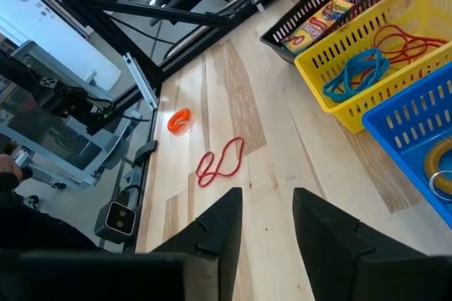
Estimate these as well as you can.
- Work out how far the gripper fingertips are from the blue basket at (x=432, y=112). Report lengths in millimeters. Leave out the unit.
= 189
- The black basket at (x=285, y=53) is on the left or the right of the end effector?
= right
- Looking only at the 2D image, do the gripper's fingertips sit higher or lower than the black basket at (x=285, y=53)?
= lower
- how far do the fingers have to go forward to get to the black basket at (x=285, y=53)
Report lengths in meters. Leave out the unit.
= 0.296
